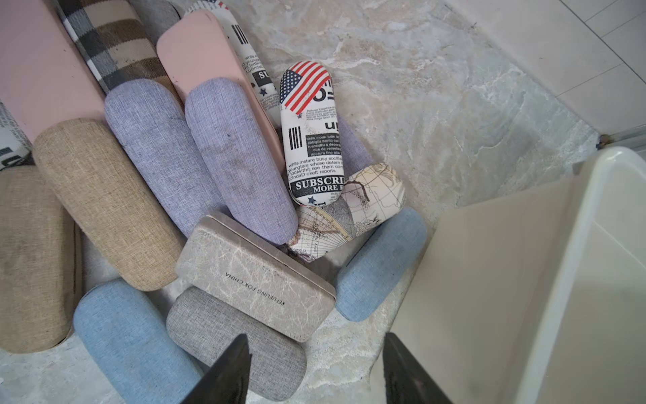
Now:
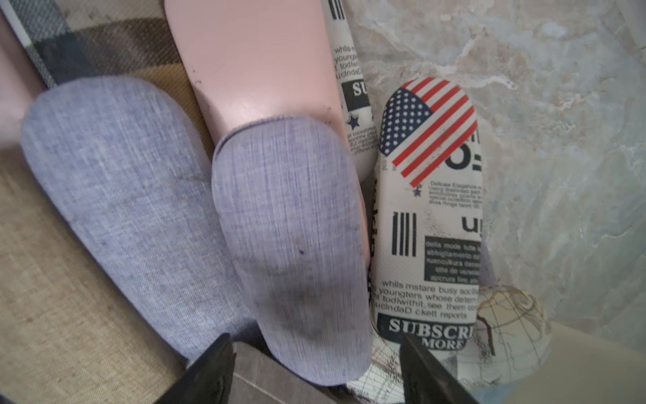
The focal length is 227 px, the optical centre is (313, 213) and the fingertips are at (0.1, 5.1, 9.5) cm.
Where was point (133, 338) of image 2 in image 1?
[157, 214]
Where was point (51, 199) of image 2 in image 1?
[116, 135]
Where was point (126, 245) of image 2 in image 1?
[150, 154]
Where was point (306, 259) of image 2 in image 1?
[231, 138]
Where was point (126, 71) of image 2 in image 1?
[143, 78]
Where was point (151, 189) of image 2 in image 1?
[159, 124]
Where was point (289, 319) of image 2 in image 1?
[234, 181]
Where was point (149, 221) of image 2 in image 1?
[159, 140]
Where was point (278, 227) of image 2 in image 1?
[215, 124]
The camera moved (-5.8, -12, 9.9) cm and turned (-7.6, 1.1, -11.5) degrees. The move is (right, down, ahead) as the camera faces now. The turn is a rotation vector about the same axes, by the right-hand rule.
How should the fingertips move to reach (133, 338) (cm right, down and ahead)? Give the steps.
Same point in image 1: (157, 214)
Lens distortion: small
Corrected for the turn = (157, 214) rotated by (7.6, -1.1, 11.5) degrees = (154, 151)
Disparity in y = 151 − 338 = -187 px
Pixels from centre = 151 − 213 = -62 px
Depth = (focal length × move down − pixels from centre × move ahead) ÷ disparity = (227 × (-12) − (-62) × 9.9) ÷ (-187) = (-2724 − (-613.8)) ÷ (-187) = -2110.2 ÷ (-187) = 11.3 cm
Right of the camera ≈ -9.0 cm
Down from the camera ≈ 5.8 cm
Offset = (right, down, depth) − fingertips = (-9.0, 5.8, 11.3) − (0.1, 5.1, 9.5) = (-9.1, 0.7, 1.8) cm
Between the fingers? no
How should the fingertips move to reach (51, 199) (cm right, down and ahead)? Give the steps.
Same point in image 1: (116, 135)
Lens distortion: small, but non-square pixels can throw off triangulation
Depth by eye ≈ 8.9 cm
Right of the camera = (x − centre x) × depth ÷ focal length = (51 − 313) × 8.9 ÷ 227 = -10.3 cm
Down from the camera = (y − centre y) × depth ÷ focal length = (199 − 213) × 8.9 ÷ 227 = -0.5 cm
Offset = (right, down, depth) − fingertips = (-10.3, -0.5, 8.9) − (0.1, 5.1, 9.5) = (-10.4, -5.6, -0.6) cm
Between the fingers? no
